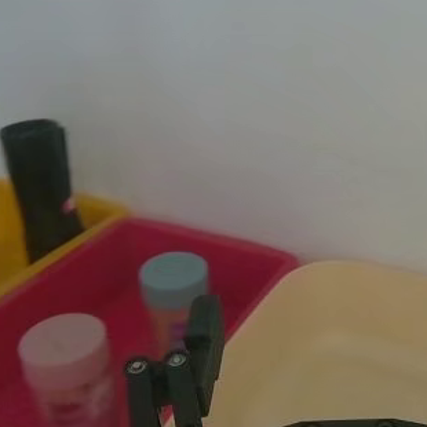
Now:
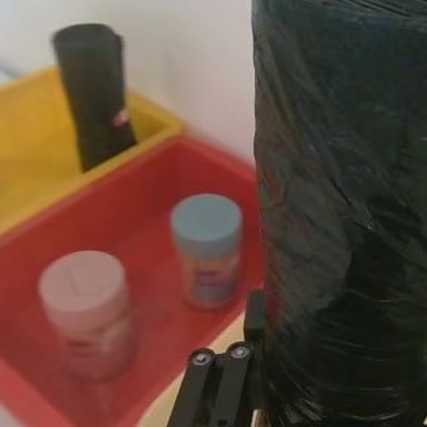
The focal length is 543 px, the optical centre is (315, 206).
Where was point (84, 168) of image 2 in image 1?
[32, 261]
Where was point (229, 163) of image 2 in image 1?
[181, 231]
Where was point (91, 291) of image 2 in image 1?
[75, 346]
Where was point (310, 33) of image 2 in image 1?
moved
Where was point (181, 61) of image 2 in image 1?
[120, 148]
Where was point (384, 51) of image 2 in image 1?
moved
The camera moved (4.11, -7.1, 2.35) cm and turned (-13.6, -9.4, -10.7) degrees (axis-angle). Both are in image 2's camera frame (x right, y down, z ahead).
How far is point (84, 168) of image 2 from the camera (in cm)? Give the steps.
Match in image 1: (32, 261)
Lens distortion: small
With the camera's turn undone = (32, 261) rotated by (13.6, 9.4, 10.7) degrees = (141, 90)
Shift in y = 90 - 168 = -78 px
Pixels from centre = 90 - 206 = -116 px
Depth = (focal length * move down - pixels from centre * move ahead) / shift = (543 * (-7.1) - (-116) * 2.35) / (-78) = (-3855.3 - (-272.6)) / (-78) = -3582.7 / (-78) = 45.9 cm
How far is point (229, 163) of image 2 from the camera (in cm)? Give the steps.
Match in image 1: (181, 231)
Lens distortion: small
With the camera's turn undone = (181, 231) rotated by (13.6, 9.4, 10.7) degrees = (280, 85)
Shift in y = 85 - 163 = -78 px
Pixels from centre = 85 - 206 = -121 px
Depth = (focal length * move down - pixels from centre * move ahead) / shift = (543 * (-7.1) - (-121) * 2.35) / (-78) = (-3855.3 - (-284.35)) / (-78) = -3570.95 / (-78) = 45.8 cm
